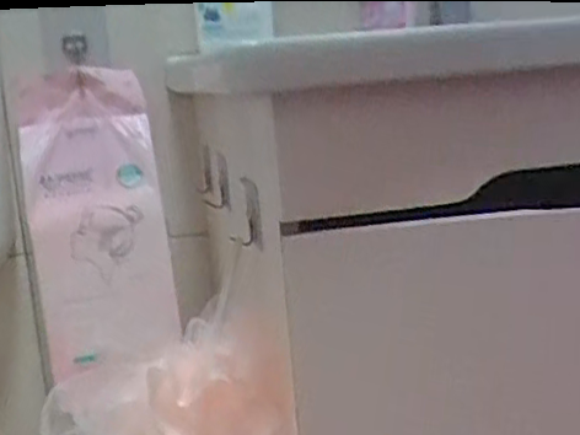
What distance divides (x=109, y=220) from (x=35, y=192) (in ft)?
0.312

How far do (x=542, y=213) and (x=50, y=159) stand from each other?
1.855 ft

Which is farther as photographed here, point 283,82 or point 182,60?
point 182,60

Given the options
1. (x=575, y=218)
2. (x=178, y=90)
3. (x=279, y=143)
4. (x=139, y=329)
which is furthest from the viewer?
(x=178, y=90)

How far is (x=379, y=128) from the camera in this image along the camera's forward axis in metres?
0.582

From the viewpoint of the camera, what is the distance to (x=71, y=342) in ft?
2.784

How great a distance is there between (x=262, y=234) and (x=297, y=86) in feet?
0.405

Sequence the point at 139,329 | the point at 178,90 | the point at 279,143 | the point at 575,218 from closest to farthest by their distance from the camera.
the point at 575,218 → the point at 279,143 → the point at 139,329 → the point at 178,90

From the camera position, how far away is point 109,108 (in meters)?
0.912

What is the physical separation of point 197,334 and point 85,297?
0.177 meters

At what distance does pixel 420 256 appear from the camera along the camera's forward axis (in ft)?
2.017

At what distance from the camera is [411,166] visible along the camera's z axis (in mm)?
629

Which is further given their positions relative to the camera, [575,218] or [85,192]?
[85,192]

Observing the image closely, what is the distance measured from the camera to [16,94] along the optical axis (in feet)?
2.908

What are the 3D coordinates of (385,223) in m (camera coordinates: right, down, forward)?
(0.069, 0.004, 0.557)

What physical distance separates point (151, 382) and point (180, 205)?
1.487 feet

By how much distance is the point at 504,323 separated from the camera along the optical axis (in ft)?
2.385

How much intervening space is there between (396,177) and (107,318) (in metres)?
0.379

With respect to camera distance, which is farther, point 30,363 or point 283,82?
point 30,363

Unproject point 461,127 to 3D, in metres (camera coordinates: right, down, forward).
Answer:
(0.112, -0.059, 0.508)

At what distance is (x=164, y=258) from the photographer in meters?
0.864

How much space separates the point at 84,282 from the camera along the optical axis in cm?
85.8

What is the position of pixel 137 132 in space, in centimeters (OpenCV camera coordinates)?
(-18.4, -10.3, 91.4)
